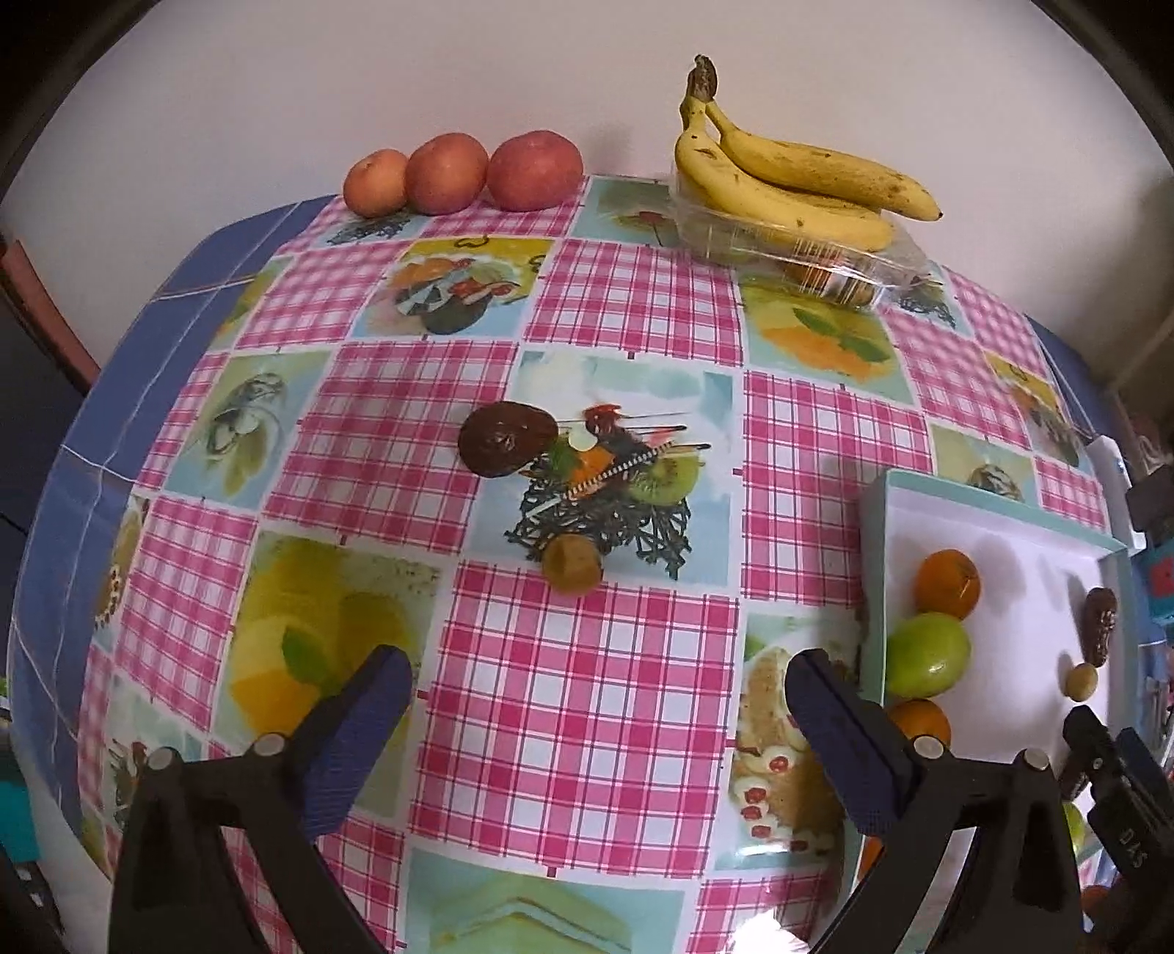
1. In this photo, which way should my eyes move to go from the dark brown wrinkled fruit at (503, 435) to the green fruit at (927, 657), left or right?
right
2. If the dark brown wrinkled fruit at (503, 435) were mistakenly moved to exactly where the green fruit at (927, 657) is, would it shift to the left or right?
right
